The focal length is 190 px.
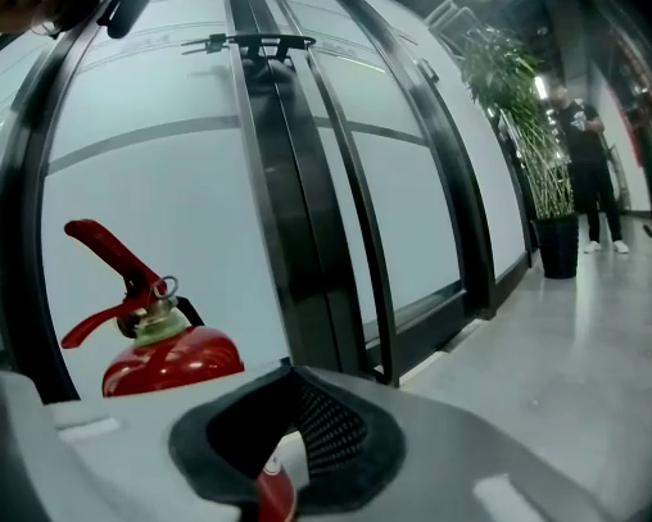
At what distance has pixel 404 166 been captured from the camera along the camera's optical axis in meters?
0.701

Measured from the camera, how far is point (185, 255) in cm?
35.0

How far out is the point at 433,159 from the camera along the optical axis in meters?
0.809

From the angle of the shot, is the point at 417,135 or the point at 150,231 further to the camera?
the point at 417,135

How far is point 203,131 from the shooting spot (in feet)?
1.262

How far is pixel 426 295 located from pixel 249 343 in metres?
0.627

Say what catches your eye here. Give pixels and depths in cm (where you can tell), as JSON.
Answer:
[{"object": "extinguisher", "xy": [155, 337], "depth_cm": 10.9}, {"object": "potted plant", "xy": [525, 113]}, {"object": "standing person", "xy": [591, 162]}]

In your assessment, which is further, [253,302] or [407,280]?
[407,280]

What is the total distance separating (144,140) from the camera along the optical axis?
314mm

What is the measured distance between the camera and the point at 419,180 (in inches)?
28.82

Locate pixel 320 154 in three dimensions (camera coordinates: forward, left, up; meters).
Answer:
(0.513, 0.010, 0.300)

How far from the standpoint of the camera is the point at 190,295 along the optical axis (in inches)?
13.68

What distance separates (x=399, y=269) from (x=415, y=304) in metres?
0.145

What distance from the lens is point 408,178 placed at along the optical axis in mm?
702

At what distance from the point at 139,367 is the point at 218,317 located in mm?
302

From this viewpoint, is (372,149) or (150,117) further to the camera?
(372,149)

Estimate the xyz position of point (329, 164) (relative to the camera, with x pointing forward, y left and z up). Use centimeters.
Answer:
(53.3, -1.4, 27.7)

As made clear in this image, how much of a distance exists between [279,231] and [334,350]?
336mm
